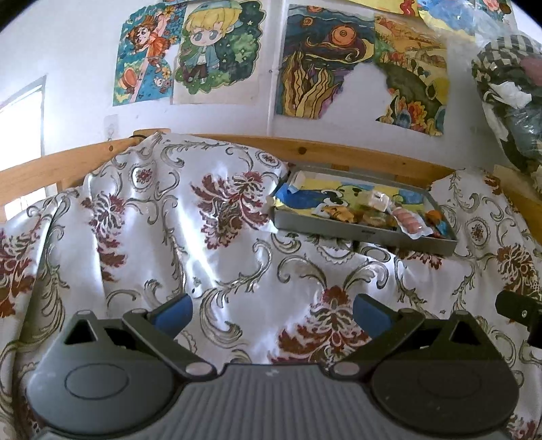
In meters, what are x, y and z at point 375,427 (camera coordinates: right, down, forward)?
(0.021, 0.040, 0.037)

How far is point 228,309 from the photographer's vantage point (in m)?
0.315

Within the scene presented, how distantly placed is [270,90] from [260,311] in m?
0.584

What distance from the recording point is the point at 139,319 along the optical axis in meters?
0.084

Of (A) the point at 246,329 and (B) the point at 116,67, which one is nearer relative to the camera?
(A) the point at 246,329

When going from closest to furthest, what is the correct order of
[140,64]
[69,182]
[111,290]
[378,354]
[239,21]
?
[378,354]
[111,290]
[69,182]
[239,21]
[140,64]

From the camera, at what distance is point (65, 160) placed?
344 millimetres

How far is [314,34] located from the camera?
0.536m

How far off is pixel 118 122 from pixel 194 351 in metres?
0.794

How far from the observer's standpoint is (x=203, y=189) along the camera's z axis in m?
0.428

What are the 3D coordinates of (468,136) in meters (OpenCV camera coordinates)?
(0.645, -0.329, 0.597)

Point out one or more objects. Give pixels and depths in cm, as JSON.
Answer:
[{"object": "light wooden rail", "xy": [339, 152], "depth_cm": 61.4}]

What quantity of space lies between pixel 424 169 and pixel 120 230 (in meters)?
0.731

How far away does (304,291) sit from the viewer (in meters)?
0.344

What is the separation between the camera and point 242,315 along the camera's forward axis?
309mm

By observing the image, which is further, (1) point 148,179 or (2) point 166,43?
(2) point 166,43

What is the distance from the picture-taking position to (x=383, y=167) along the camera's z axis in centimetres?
61.5

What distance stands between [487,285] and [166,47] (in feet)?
3.349
